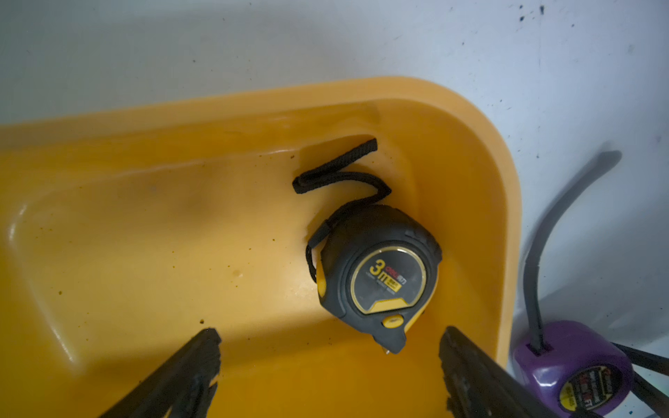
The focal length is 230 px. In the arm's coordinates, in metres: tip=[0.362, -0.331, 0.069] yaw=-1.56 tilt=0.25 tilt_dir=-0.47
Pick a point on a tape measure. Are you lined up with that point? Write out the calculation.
Tape measure: at (379, 279)
Spot straight below the gripper: (325, 300)
Gap right in the picture: about 0.027 m
Gap up in the picture: about 0.011 m
Picture right, in the arm's axes = (cos(yaw), sin(yaw)) = (cos(-1.56), sin(-1.56)) = (0.011, -1.000)
Picture up, in the arm's axes = (-sin(yaw), cos(yaw)) = (1.000, 0.011)
Move = gap right * picture right + gap up * picture up = 0.027 * (0.011, -1.000) + 0.011 * (1.000, 0.011) = (0.011, -0.027) m
New position = tip + move = (0.362, -0.331) + (0.011, -0.027) = (0.373, -0.358) m
Distance to move = sqrt(0.011^2 + (-0.027)^2) = 0.029 m
Lined up (within 0.02 m)? 0.029 >= 0.02, so no
